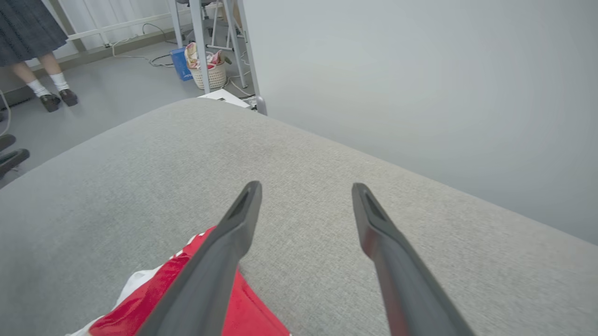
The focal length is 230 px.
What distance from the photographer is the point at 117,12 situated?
2.125 meters

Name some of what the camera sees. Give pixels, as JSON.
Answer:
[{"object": "red cloth", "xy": [163, 289]}]

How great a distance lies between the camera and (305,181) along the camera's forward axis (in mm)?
339

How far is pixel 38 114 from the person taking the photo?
1742 mm

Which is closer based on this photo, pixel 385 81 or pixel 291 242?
pixel 291 242

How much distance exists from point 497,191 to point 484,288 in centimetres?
32.2

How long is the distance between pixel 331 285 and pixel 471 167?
41.3 cm

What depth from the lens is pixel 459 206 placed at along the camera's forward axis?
307mm

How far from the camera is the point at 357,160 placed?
38.5cm

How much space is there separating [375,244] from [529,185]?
20.31 inches

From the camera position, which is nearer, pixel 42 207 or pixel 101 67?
pixel 42 207

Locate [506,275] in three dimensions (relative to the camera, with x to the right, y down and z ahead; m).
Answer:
(0.219, 0.113, 0.230)

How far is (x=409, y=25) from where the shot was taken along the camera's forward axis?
15.93 inches

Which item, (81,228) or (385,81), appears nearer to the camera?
(81,228)

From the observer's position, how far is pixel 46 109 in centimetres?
178.3

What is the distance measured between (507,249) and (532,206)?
0.871 feet

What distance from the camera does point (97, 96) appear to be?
1.854 m

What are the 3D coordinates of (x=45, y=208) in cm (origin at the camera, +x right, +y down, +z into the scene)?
(-39.4, 6.4, 34.2)
